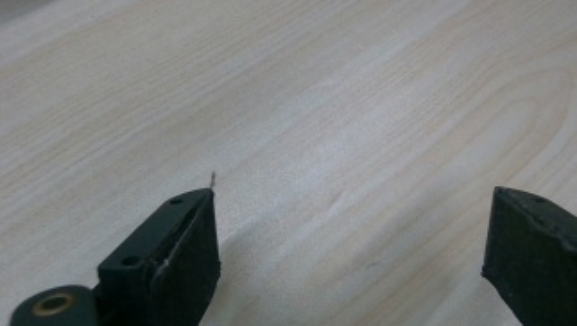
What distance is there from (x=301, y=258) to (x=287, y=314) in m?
0.016

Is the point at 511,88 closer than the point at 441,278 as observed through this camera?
No

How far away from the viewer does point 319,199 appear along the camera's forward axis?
121mm

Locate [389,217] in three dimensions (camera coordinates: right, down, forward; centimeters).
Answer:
(3.2, 1.7, 11.8)

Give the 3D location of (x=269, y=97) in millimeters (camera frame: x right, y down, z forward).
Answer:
(-6, -23, 138)

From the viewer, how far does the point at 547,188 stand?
0.400 feet

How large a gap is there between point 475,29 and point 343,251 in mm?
106

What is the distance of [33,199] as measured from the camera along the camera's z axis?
122 mm

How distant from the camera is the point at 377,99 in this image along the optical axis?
13.8 cm

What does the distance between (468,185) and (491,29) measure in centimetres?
7.2

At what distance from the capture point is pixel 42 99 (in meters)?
0.138

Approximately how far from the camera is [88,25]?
5.99 inches

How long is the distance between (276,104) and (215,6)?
0.168 ft

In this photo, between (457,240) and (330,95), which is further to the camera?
(330,95)

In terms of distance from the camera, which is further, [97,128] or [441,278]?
[97,128]

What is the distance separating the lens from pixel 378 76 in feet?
0.466

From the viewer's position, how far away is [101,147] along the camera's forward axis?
0.426 ft

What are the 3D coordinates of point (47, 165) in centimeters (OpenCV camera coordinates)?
(-7.4, 0.1, 12.7)

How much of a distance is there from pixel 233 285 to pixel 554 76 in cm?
14.0

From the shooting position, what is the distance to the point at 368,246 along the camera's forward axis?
11.5 centimetres
